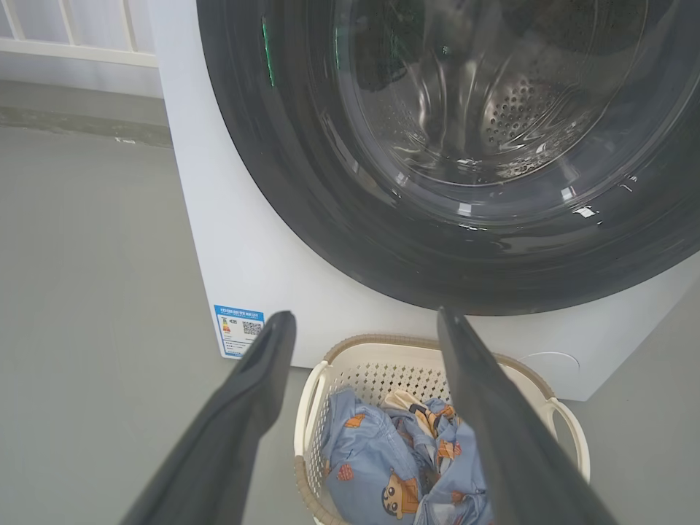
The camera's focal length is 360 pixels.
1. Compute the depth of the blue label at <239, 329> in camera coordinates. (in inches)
20.1 inches.
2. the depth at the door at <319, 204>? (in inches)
13.5 inches.
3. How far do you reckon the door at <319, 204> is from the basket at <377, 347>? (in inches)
8.6 inches.
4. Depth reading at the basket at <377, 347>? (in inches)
18.7 inches.
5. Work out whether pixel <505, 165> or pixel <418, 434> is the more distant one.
Pixel <418, 434>.
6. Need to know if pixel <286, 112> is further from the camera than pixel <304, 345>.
No.
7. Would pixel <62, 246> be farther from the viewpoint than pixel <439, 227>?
Yes.
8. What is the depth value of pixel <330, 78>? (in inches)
11.9 inches.
